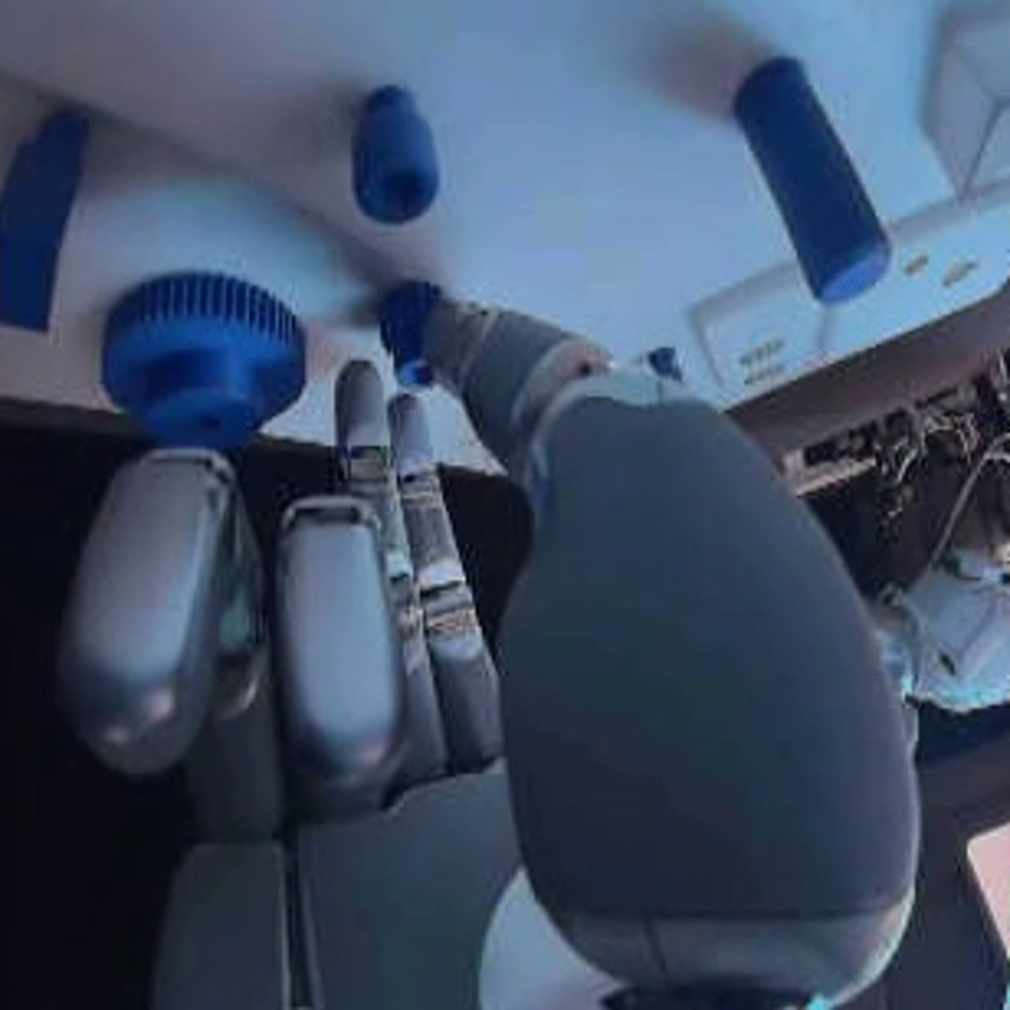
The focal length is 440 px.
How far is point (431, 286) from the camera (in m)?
0.114
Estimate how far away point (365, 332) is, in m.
0.127
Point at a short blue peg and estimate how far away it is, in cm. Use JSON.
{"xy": [395, 155], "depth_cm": 5.4}
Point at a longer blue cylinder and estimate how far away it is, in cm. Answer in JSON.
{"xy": [811, 172], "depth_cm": 6.0}
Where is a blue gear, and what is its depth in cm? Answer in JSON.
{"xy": [195, 352], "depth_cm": 9.4}
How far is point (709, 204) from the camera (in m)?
0.103
